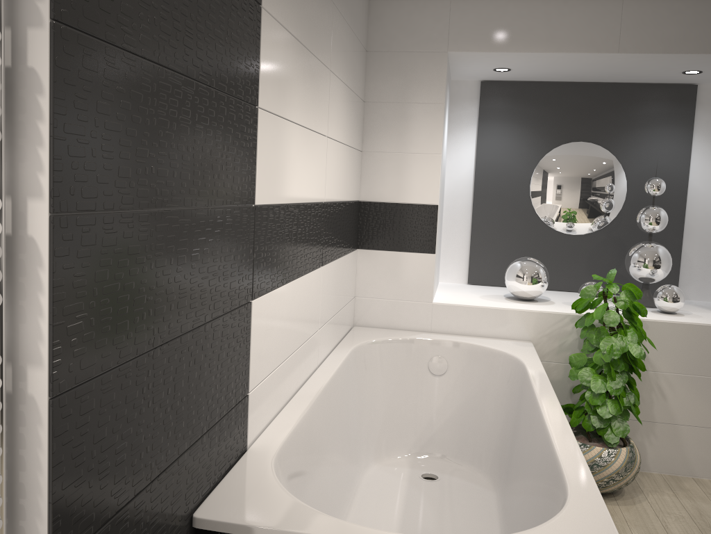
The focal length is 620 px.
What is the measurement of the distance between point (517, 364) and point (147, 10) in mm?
2470

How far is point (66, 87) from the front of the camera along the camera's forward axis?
3.03ft

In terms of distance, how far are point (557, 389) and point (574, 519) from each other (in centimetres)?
199

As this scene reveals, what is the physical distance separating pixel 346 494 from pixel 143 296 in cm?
190

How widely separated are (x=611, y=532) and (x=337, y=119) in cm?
197

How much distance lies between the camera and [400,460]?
3304 mm

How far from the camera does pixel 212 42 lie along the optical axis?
1.42 meters

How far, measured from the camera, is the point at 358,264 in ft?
11.7

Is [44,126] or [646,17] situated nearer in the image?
[44,126]

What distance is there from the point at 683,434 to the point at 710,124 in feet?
6.47

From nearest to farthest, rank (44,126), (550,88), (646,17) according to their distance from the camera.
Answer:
(44,126)
(646,17)
(550,88)

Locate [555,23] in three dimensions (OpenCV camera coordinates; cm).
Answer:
(107, -119, 328)

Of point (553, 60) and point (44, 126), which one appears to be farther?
point (553, 60)

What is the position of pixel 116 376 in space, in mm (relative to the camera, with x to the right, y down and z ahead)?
(-431, 234, 1109)

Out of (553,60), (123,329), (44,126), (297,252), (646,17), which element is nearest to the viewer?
(44,126)

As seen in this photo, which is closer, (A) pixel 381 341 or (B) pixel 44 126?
(B) pixel 44 126

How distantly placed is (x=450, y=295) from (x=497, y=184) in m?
0.91

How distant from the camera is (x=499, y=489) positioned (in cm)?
295

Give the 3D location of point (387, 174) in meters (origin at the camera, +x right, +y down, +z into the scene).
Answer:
(0.18, -0.41, 3.50)

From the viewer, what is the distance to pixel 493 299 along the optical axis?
3.73 metres

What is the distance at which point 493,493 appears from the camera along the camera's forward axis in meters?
2.98

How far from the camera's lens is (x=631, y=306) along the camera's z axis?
3.07 meters

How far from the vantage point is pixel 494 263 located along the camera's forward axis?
4243 millimetres
